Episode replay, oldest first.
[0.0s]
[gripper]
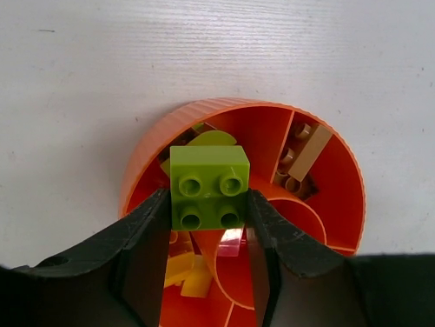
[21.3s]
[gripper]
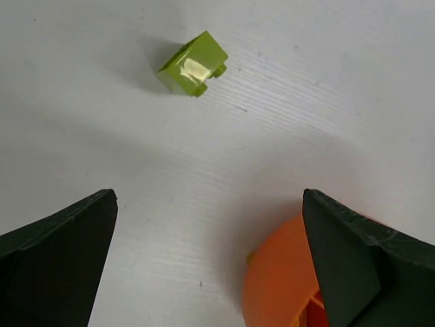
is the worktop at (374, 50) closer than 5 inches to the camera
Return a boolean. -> False
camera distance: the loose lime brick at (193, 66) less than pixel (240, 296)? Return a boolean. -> True
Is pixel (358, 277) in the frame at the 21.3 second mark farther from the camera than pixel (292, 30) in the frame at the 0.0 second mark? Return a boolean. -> False
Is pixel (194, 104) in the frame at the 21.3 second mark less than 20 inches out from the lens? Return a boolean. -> True
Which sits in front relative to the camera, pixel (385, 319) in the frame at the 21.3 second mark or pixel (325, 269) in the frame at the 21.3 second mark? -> Pixel (385, 319) in the frame at the 21.3 second mark.
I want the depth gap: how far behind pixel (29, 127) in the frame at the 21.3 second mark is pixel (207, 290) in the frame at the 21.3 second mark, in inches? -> Around 2.5 inches.
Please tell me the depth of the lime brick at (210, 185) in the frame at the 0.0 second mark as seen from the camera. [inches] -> Around 5.5 inches.
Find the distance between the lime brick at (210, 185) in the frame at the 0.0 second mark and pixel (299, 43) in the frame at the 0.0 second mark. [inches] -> Around 7.3 inches.
